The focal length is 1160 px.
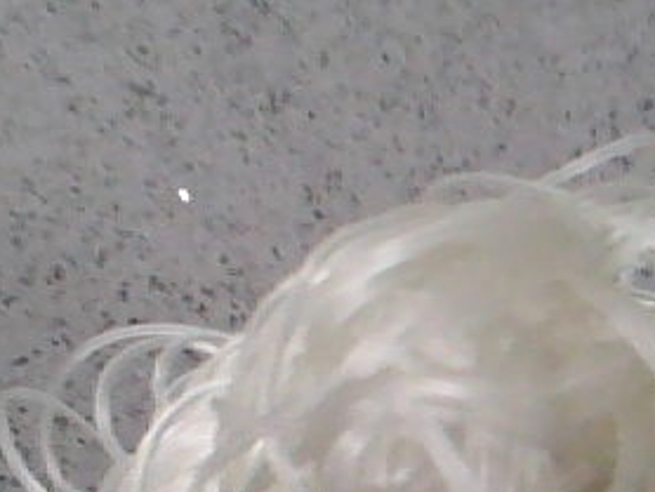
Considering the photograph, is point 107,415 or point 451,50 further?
point 451,50

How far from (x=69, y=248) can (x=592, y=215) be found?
0.205m

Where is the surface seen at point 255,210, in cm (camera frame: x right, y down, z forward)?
(-1.8, -0.9, 29.2)

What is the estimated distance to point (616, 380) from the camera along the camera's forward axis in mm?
108

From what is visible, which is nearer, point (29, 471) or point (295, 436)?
point (295, 436)

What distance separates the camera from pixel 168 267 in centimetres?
29.1

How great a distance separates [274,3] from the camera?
0.336 m

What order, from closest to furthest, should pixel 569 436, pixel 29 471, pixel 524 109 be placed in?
pixel 569 436 < pixel 29 471 < pixel 524 109

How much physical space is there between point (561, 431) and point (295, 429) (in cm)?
2.5

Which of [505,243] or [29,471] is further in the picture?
[29,471]

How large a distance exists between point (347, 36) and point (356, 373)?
0.220m

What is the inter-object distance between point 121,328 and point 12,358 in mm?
30

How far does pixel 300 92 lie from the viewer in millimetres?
312

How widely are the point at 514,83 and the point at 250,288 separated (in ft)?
0.276

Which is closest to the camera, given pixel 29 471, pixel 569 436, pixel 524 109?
pixel 569 436

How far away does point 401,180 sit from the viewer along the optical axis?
0.932ft

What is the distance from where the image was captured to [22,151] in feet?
1.087

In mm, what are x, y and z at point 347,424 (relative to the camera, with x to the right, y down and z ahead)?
(2, 17, 107)

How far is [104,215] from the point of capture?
30.7 cm

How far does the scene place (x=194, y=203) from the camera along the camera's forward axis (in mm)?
300

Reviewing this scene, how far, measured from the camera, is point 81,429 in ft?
0.890

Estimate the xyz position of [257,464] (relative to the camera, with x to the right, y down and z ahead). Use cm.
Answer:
(-0.7, 2.1, 11.3)

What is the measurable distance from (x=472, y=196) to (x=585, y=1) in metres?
0.068
